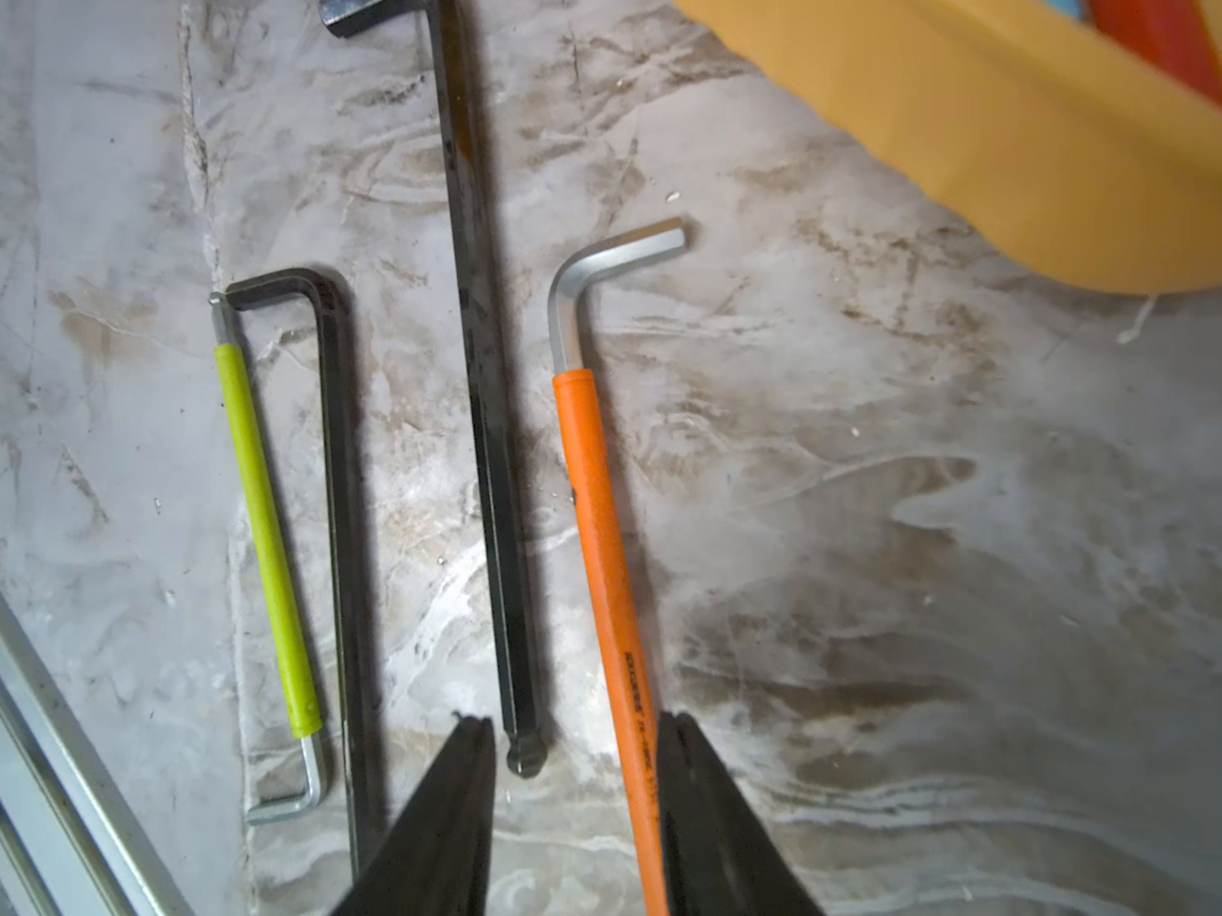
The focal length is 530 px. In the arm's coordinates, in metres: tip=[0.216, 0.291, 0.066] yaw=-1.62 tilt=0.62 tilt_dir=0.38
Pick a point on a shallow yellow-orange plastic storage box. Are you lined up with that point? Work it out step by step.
Shallow yellow-orange plastic storage box: at (1134, 190)
Going straight down, the gripper lands at: (627, 670)
Error right in the picture ≈ 0.087 m
Error up in the picture ≈ 0.085 m
Picture right, in the arm's axes = (cos(yaw), sin(yaw)) = (cos(-1.62), sin(-1.62)) = (-0.049, -0.999)
Picture up, in the arm's axes = (-sin(yaw), cos(yaw)) = (0.999, -0.049)
Move = error right · picture right + error up · picture up = 0.087 · (-0.049, -0.999) + 0.085 · (0.999, -0.049) = (0.081, -0.091) m
Target = tip + move = (0.216, 0.291) + (0.081, -0.091) = (0.297, 0.200) m
Length of the move = √(0.081² + (-0.091)²) = 0.122 m
Lined up (within 0.02 m)? 0.122 ≥ 0.02, so no
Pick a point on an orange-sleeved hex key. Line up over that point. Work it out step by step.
Orange-sleeved hex key: at (655, 242)
Going straight down, the gripper lands at: (627, 670)
Error right in the picture ≈ 0.007 m
Error up in the picture ≈ 0.103 m
Picture right, in the arm's axes = (cos(yaw), sin(yaw)) = (cos(-1.62), sin(-1.62)) = (-0.049, -0.999)
Picture up, in the arm's axes = (-sin(yaw), cos(yaw)) = (0.999, -0.049)
Move = error right · picture right + error up · picture up = 0.007 · (-0.049, -0.999) + 0.103 · (0.999, -0.049) = (0.103, -0.012) m
Target = tip + move = (0.216, 0.291) + (0.103, -0.012) = (0.319, 0.279) m
Length of the move = √(0.103² + (-0.012)²) = 0.104 m
Lined up before moving (within 0.02 m)? 0.104 ≥ 0.02, so no
